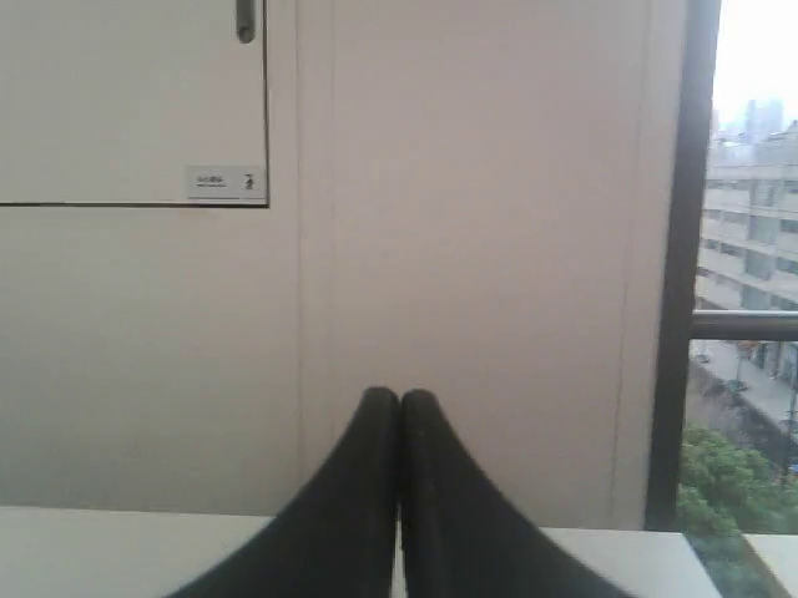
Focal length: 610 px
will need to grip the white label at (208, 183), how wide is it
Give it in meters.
about 0.048 m
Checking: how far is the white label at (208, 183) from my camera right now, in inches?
about 32.6 in
